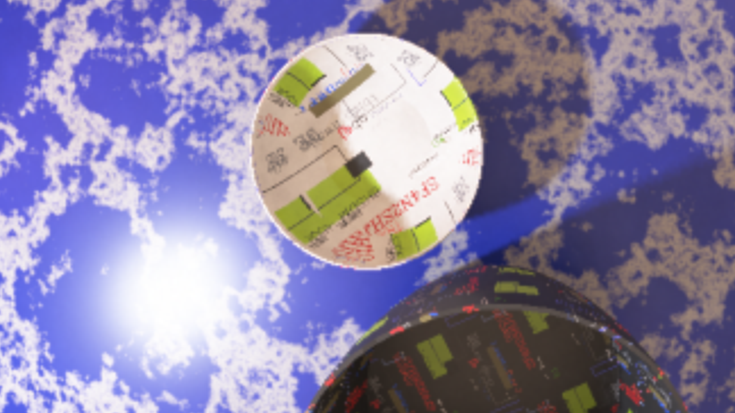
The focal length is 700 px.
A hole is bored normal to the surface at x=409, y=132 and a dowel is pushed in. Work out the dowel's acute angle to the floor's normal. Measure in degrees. ~0 deg
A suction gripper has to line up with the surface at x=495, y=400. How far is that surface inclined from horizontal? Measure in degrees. ~0 deg
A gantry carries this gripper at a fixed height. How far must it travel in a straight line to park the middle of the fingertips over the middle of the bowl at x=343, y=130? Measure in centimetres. ~6.4 cm
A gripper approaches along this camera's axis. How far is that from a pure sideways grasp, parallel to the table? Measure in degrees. ~78 deg
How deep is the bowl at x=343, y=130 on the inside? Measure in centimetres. ~6.0 cm
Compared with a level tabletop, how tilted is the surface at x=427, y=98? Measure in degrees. ~40 deg
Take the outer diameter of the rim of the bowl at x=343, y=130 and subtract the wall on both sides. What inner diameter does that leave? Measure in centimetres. ~15.1 cm
